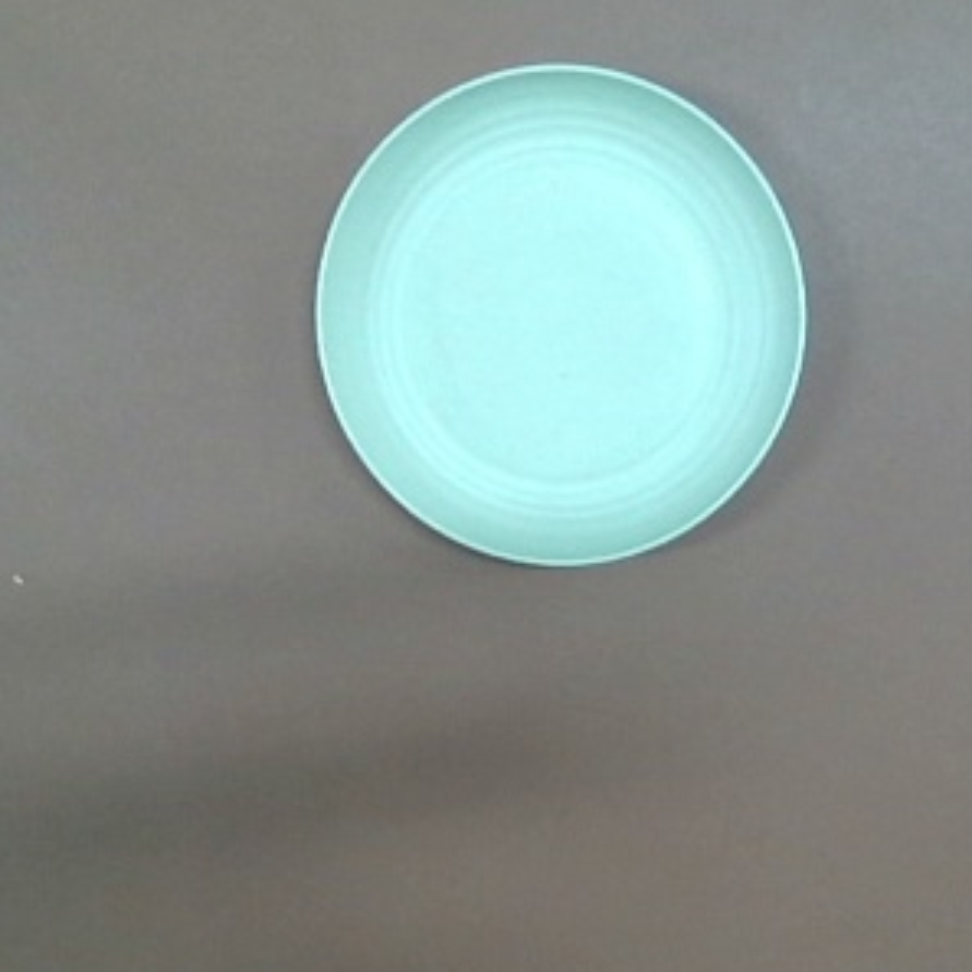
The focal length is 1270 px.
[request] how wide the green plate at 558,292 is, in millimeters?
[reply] Around 226 millimeters
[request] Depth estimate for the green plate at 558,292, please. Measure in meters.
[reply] Around 0.598 meters
